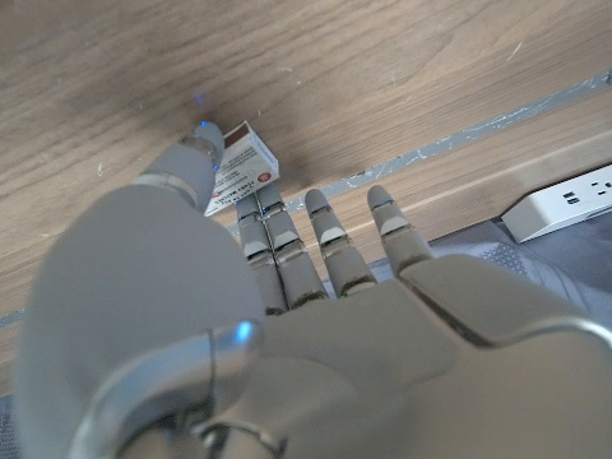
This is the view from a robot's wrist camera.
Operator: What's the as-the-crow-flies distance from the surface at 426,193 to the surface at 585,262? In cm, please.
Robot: 28.9
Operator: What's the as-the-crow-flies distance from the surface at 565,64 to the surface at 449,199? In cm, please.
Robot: 15.5
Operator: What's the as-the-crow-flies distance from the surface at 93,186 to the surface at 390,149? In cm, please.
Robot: 18.5
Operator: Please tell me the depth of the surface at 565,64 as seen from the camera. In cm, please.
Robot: 19.5
